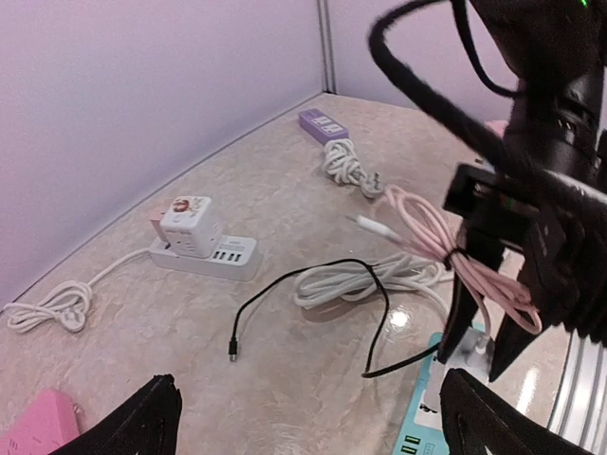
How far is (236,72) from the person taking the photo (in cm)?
69.8

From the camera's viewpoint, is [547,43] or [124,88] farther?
[124,88]

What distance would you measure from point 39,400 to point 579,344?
607mm

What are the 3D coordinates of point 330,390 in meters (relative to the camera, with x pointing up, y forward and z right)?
(-0.158, 0.301, 0.025)

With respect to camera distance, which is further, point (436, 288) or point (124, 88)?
point (124, 88)

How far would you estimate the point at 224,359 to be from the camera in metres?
0.34

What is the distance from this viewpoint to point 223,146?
753 mm

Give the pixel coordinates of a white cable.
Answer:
(341, 282)

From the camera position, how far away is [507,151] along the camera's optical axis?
0.06 m

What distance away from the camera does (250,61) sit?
0.72m

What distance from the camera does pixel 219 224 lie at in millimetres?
433

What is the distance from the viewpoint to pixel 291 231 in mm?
483

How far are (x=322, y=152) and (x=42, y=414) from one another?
62.3 cm

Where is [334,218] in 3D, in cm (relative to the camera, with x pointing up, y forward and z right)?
(1.4, 49.4, 4.4)

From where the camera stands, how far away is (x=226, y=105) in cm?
71.4

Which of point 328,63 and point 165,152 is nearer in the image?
point 165,152

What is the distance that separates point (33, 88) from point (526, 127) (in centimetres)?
61.4

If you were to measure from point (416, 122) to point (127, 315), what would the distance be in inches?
27.31
